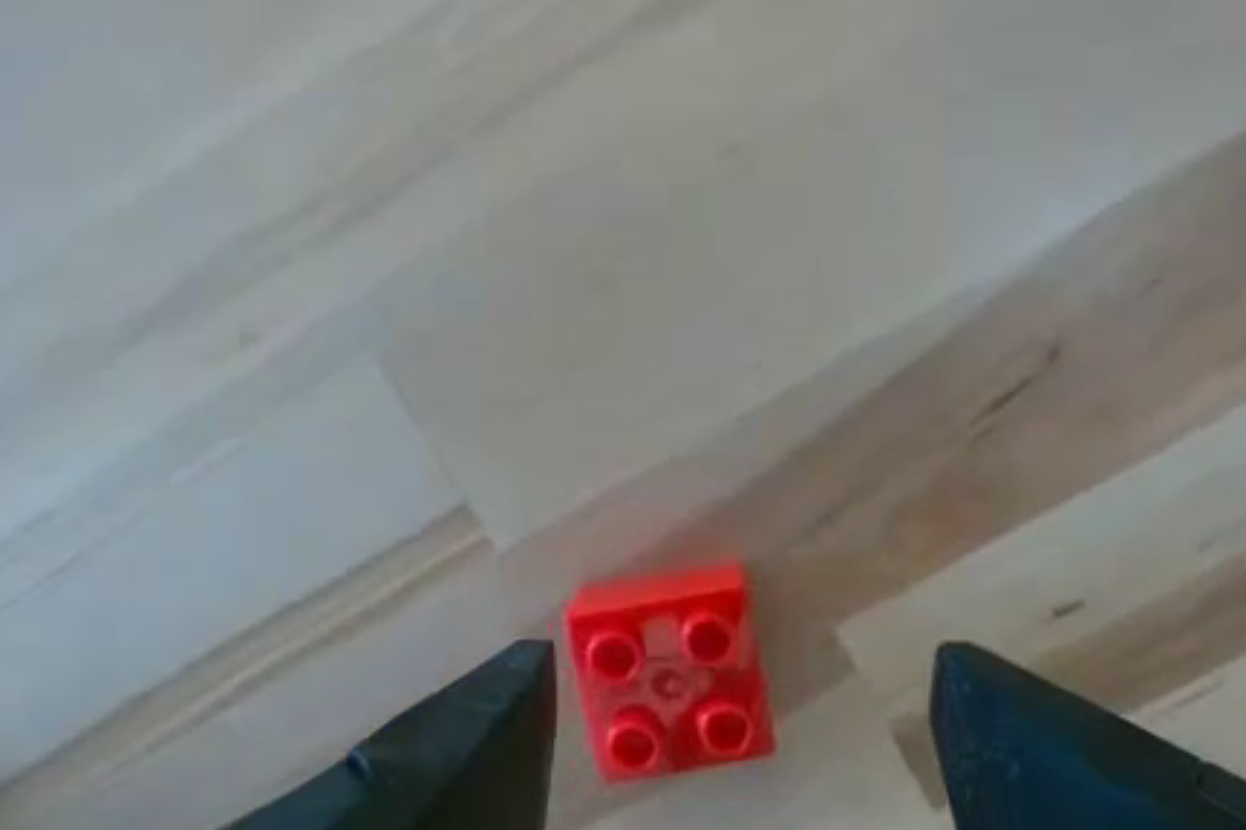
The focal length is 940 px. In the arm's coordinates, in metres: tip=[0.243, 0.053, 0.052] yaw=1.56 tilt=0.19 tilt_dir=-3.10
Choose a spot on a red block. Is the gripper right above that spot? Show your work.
Red block: at (670, 672)
Going straight down, the gripper lands at: (740, 596)
Offset right in the picture ≈ -0.011 m
Offset up in the picture ≈ -0.014 m
Picture right, in the arm's axes = (cos(yaw), sin(yaw)) = (cos(1.56), sin(1.56)) = (0.011, 1.000)
Picture up, in the arm's axes = (-sin(yaw), cos(yaw)) = (-1.000, 0.011)
Move = offset right × picture right + offset up × picture up = -0.011 × (0.011, 1.000) + (-0.014) × (-1.000, 0.011) = (0.014, -0.011) m
Target = tip + move = (0.243, 0.053) + (0.014, -0.011) = (0.257, 0.042) m
Length of the move = √(0.014² + (-0.011)²) = 0.018 m
Lined up (within 0.02 m)? 0.018 < 0.02, so yes
